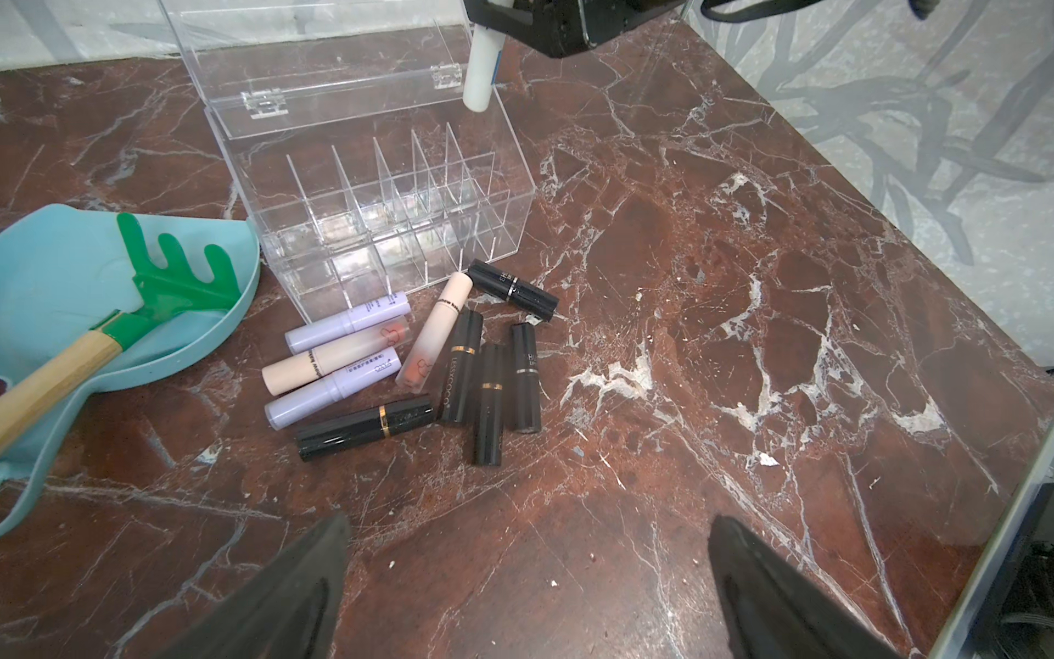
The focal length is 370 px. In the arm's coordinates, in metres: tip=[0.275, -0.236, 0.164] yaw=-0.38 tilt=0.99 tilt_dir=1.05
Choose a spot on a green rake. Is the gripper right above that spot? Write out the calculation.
Green rake: at (172, 273)
Where the gripper would land: (470, 543)
Gap right in the image ~ -0.207 m
Gap up in the image ~ 0.144 m
Image right, in the arm's axes = (cos(yaw), sin(yaw)) = (cos(-0.38), sin(-0.38)) = (0.929, -0.371)
Image up, in the arm's axes = (-sin(yaw), cos(yaw)) = (0.371, 0.929)
Move = gap right * image right + gap up * image up = -0.207 * (0.929, -0.371) + 0.144 * (0.371, 0.929) = (-0.139, 0.211) m
Target = tip + move = (0.275, -0.236) + (-0.139, 0.211) = (0.136, -0.025) m
Distance to move = sqrt((-0.139)**2 + 0.211**2) = 0.253 m
Lined up (within 0.02 m)? 0.253 >= 0.02, so no
